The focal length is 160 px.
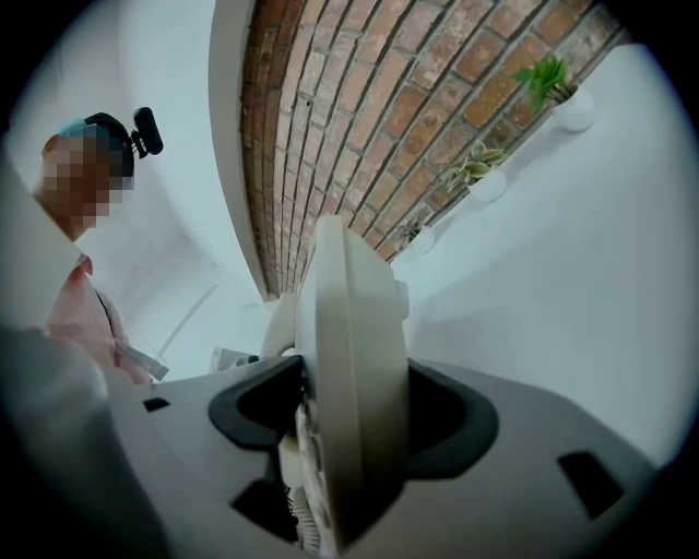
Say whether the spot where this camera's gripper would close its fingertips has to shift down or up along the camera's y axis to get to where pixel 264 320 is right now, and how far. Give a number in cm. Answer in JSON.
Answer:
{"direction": "down", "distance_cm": 45.6}

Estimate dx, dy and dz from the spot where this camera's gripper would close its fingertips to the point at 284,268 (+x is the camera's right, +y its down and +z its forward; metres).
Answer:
(-0.436, -0.126, 0.980)

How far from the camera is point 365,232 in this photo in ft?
1.690

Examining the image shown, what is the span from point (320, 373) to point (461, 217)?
0.337 meters

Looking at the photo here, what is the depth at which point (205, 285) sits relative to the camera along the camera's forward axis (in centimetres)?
177.5

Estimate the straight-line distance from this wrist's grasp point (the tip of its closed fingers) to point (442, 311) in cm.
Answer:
14.8

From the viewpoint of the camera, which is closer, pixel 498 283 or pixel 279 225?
pixel 498 283

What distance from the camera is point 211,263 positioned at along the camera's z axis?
1.888 m

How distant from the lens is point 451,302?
0.593ft

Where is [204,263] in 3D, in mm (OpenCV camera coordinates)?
(-2000, -209, 1857)

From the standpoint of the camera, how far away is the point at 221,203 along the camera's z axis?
557 millimetres

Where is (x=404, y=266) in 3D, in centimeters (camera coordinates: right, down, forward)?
(13.8, -2.9, 39.9)

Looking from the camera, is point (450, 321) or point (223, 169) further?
point (223, 169)

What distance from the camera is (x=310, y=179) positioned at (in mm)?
458

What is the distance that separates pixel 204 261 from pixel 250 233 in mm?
1777

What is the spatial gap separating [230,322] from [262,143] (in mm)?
2009

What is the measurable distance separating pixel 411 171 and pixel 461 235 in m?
0.190

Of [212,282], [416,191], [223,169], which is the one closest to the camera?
[416,191]

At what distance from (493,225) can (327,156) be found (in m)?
0.411

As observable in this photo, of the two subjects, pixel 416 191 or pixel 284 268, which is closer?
pixel 416 191

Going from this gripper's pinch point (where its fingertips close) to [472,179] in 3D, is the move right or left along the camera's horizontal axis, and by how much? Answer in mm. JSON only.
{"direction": "right", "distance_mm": 179}

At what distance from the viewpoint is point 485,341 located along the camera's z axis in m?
0.112

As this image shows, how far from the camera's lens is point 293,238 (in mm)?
759

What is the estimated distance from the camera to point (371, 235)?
513 millimetres

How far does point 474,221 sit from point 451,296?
0.137 metres

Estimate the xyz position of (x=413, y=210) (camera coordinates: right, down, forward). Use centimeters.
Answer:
(16.1, -17.2, 38.3)

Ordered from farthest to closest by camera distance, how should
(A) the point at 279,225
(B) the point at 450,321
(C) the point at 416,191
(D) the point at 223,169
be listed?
(A) the point at 279,225, (D) the point at 223,169, (C) the point at 416,191, (B) the point at 450,321
